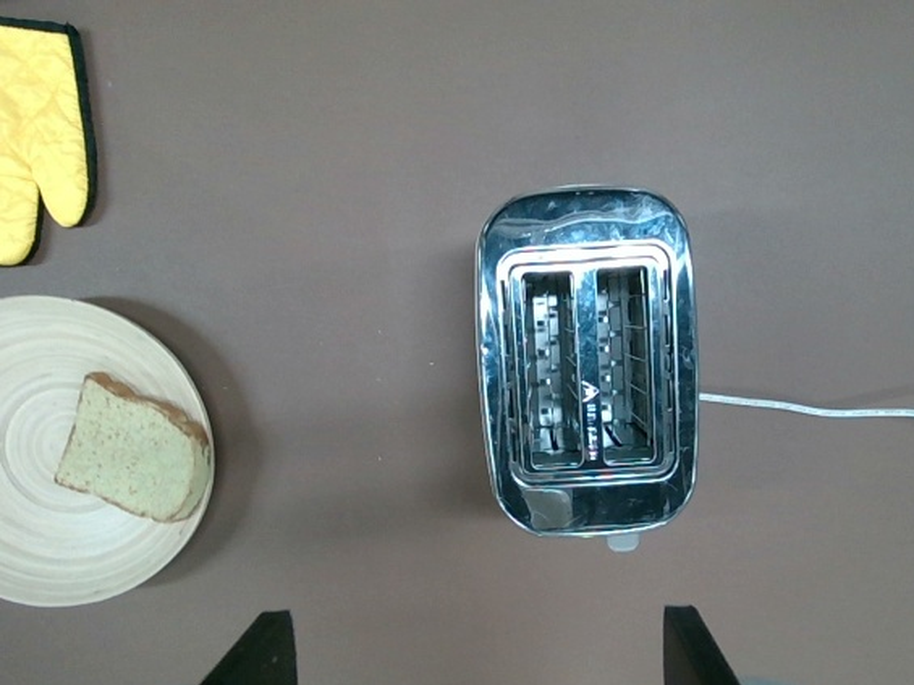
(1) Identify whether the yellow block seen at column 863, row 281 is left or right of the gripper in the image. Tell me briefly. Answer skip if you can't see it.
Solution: skip
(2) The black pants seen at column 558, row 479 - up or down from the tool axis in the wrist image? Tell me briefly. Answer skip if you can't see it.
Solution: skip
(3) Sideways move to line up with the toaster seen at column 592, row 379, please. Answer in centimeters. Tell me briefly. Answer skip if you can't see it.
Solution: About 6.4 cm right.
